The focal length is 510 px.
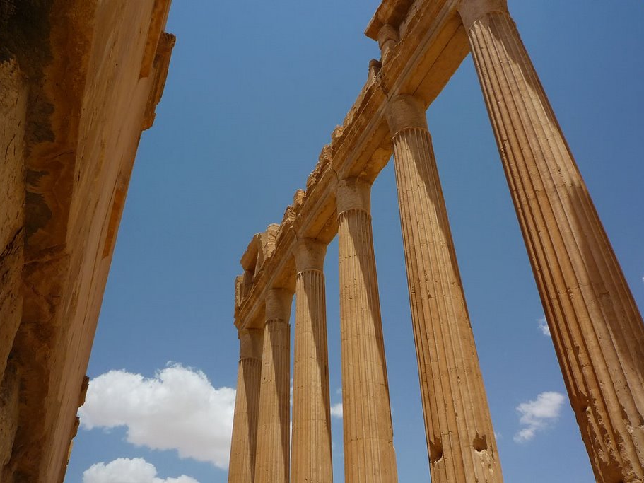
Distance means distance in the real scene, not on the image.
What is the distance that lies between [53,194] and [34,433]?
134 cm

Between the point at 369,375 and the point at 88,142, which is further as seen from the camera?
the point at 369,375

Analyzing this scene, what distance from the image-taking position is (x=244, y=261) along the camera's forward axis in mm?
29323

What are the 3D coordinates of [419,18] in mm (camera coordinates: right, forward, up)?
(2724, 14076, 6223)

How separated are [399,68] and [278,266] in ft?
37.0

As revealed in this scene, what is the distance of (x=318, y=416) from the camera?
1677 centimetres

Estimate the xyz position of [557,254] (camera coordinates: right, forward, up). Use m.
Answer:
(3.60, 7.68, -0.19)

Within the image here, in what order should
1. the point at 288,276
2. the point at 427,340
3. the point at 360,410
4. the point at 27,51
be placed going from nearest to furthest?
the point at 27,51 → the point at 427,340 → the point at 360,410 → the point at 288,276

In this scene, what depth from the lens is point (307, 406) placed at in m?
17.0

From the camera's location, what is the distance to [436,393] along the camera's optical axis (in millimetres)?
10092

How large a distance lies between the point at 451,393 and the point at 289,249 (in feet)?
43.3

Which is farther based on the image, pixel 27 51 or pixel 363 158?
pixel 363 158

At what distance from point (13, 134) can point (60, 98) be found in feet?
0.53

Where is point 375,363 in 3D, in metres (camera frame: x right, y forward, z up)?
(1.53, 14.38, -3.46)

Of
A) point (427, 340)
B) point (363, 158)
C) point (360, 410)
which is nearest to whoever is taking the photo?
point (427, 340)

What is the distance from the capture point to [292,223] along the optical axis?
21.9m

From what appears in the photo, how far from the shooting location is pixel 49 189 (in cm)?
159

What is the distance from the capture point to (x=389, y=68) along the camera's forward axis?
606 inches

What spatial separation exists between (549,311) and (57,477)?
22.5 ft

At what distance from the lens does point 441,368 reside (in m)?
10.3

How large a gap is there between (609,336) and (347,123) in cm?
1321

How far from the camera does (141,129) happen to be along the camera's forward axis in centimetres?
685

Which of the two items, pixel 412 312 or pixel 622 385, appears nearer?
pixel 622 385
